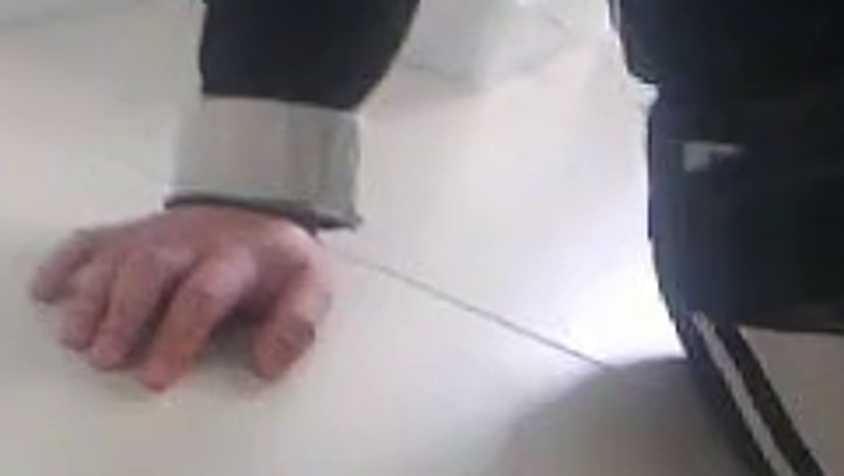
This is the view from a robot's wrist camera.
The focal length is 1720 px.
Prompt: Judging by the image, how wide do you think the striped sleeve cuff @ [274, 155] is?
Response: 48 millimetres

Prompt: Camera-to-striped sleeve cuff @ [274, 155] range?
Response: 795 millimetres

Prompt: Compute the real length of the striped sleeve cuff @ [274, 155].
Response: 85 millimetres

